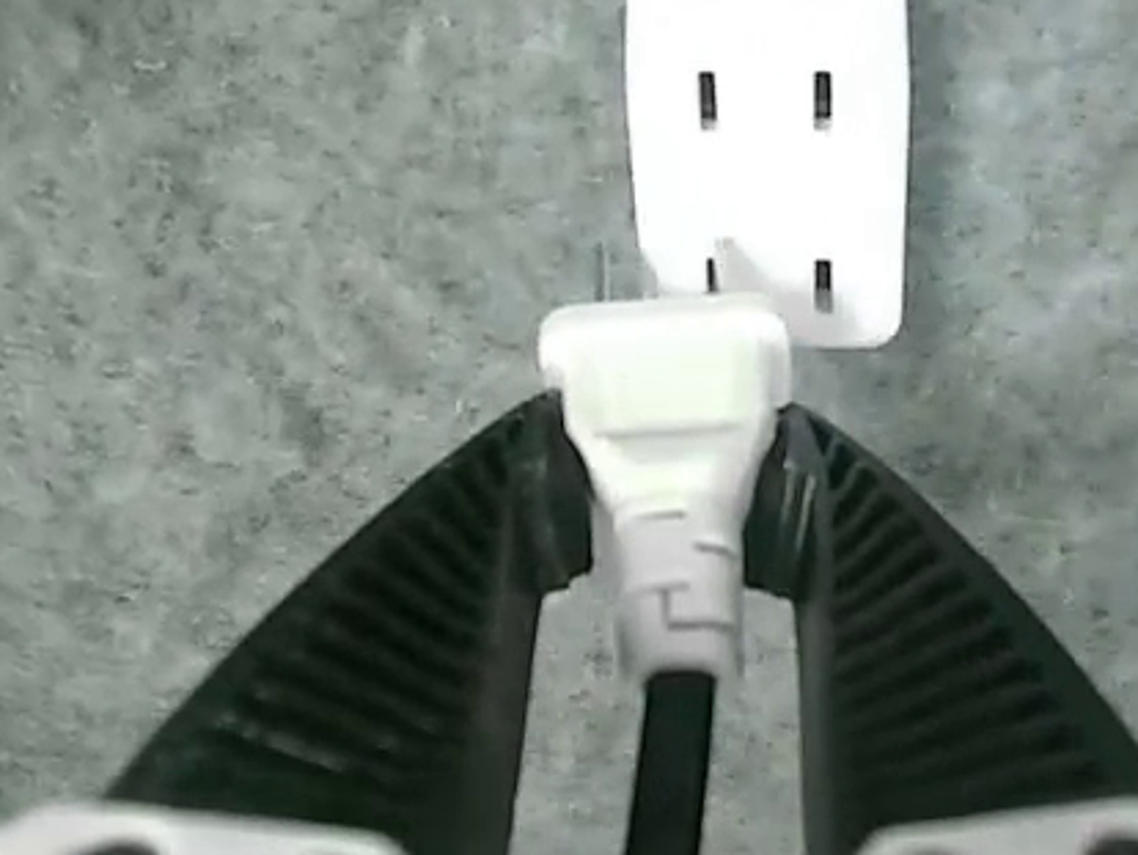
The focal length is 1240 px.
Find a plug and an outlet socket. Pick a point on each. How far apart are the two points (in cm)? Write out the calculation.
Plug: pixel (663, 372), depth ≈ 12.3 cm
Outlet socket: pixel (771, 114), depth ≈ 13.1 cm
Difference across the image ≈ 2.9 cm
Depth difference = 13.1 - 12.3 = 0.8 cm
Distance = √(difference across the image² + depth difference²) = √(2.9² + 0.8²) = 3.0 cm
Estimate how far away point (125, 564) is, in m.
0.197
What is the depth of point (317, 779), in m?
0.080
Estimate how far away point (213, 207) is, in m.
0.165
